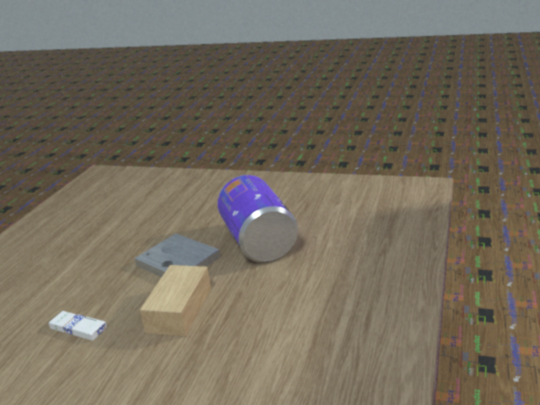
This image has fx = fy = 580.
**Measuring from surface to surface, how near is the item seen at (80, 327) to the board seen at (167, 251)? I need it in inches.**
4

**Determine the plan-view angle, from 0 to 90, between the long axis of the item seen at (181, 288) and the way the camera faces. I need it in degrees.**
16

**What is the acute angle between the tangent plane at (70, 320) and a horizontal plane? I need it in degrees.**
0

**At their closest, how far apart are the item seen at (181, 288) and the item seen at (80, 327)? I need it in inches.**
2

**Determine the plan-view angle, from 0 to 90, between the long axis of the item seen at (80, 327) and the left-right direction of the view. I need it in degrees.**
26

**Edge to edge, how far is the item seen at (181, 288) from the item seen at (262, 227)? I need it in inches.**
2

